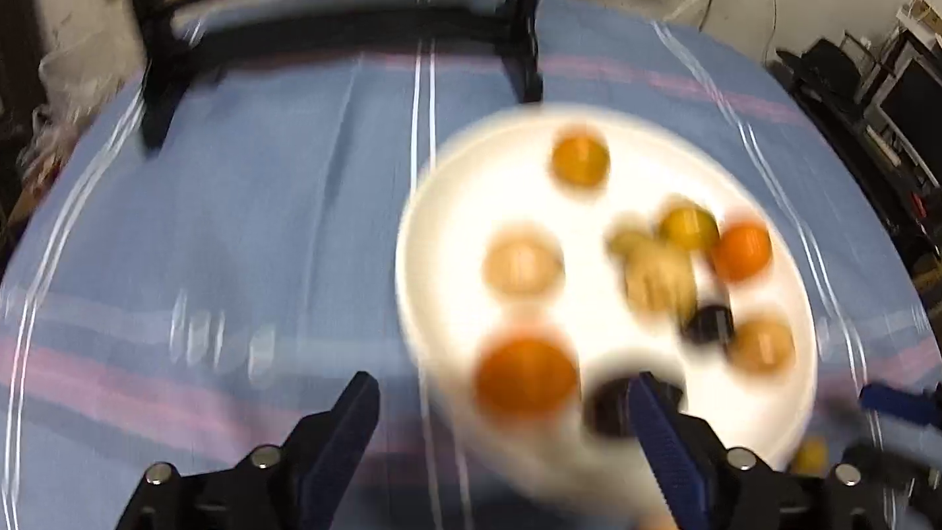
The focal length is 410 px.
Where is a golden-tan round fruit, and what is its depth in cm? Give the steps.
Position in the image: (522, 265)
Opposite edges: (483, 263), (563, 263)
Span in pixels = 563 - 483 = 80 px
Actual span ≈ 3.9 cm
Distance = focal length · actual span / span in pixels = 410 · 3.9 / 80 = 20.0 cm
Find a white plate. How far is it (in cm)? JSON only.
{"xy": [489, 182], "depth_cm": 24.0}
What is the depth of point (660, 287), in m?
0.196
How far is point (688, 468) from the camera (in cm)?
7.2
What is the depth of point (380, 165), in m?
0.258
